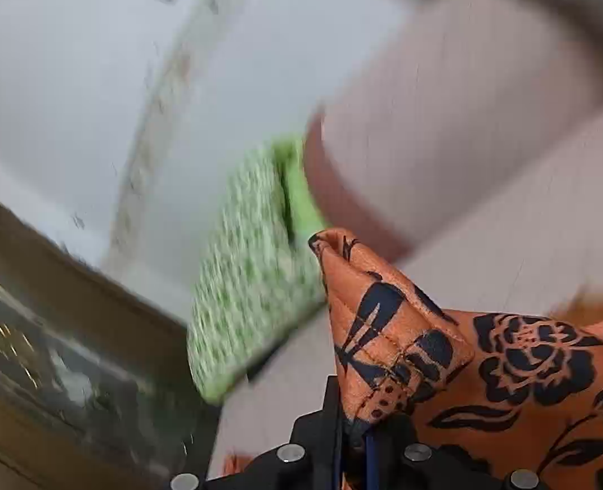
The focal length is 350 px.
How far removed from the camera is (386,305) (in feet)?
0.32

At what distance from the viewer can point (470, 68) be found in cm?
34.0

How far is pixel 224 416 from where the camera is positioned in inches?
31.01

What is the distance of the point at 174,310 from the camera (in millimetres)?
1238

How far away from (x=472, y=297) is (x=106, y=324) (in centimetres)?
117.1

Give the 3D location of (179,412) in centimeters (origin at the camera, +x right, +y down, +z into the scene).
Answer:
(-43.8, 55.7, 106.6)

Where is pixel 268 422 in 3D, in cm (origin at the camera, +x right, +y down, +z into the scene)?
(-6.4, 30.5, 55.6)

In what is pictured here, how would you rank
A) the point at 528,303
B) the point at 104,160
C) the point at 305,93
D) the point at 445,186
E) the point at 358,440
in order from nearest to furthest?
1. the point at 358,440
2. the point at 528,303
3. the point at 445,186
4. the point at 305,93
5. the point at 104,160

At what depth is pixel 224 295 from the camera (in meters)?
0.64

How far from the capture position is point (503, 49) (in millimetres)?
307

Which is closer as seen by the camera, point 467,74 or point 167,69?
point 467,74

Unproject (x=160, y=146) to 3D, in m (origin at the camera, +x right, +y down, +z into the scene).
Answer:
(-0.380, -0.268, 0.866)

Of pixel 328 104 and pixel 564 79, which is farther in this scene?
pixel 328 104

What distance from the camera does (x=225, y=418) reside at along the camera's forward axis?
76.9 centimetres

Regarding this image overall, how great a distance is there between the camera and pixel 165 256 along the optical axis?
1.18m

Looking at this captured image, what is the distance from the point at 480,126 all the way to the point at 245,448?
0.66 metres

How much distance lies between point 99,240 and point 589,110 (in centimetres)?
142.7

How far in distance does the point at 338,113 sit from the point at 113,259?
1053mm

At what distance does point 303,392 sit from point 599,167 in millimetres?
500

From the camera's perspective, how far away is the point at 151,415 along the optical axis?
100.8cm

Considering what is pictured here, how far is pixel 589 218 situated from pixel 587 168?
67 mm

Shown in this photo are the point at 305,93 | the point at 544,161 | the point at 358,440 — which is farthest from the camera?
the point at 305,93
